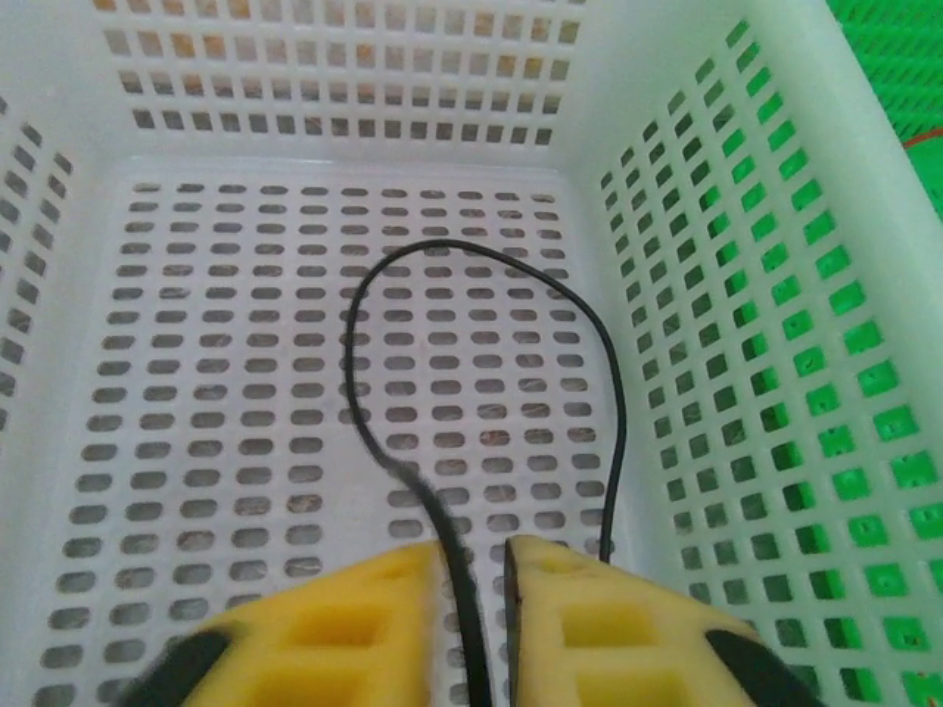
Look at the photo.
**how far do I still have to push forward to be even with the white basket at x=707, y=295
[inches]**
about 4.0 inches

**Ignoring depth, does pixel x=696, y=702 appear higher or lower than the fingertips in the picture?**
lower

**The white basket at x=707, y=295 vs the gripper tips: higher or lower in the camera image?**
higher

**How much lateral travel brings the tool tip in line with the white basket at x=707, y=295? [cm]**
right: 7.3 centimeters

